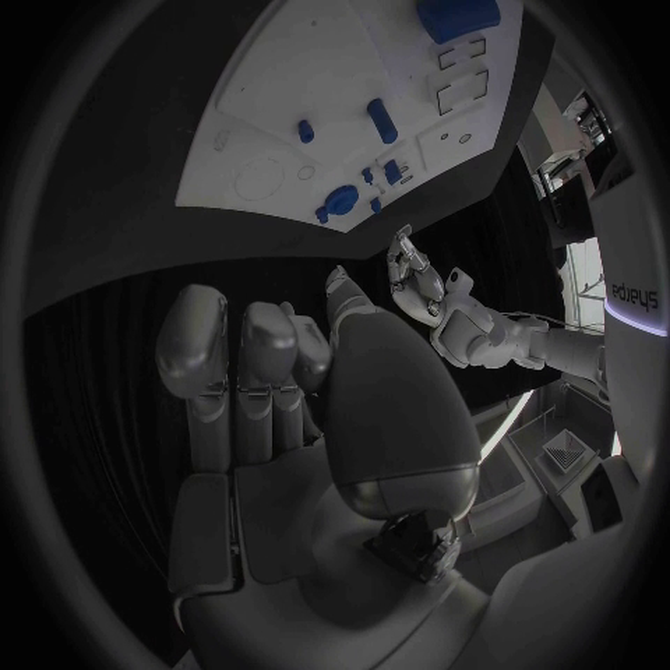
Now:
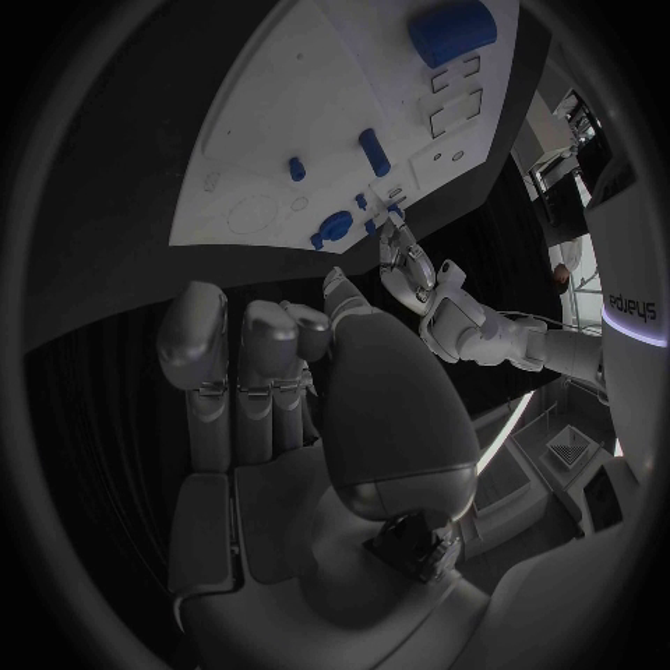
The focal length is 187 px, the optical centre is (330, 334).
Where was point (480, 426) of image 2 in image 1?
[478, 422]
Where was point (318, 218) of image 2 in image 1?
[325, 190]
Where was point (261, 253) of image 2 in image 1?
[266, 223]
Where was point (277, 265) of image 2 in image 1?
[281, 239]
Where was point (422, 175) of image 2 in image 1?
[429, 154]
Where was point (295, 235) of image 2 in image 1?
[300, 206]
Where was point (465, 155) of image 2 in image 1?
[472, 139]
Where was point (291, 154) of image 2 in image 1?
[301, 116]
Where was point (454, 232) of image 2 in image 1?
[459, 225]
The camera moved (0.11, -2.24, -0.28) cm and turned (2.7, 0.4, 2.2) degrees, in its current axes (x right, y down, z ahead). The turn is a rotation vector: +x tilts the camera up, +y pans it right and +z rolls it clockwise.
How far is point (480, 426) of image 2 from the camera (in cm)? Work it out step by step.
Match in image 1: (478, 422)
Lens distortion: too large to triangulate
Depth by eye: about 169.2 cm
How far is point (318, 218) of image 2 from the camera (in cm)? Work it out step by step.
Match in image 1: (325, 190)
Lens distortion: too large to triangulate
Depth by eye: about 27.3 cm
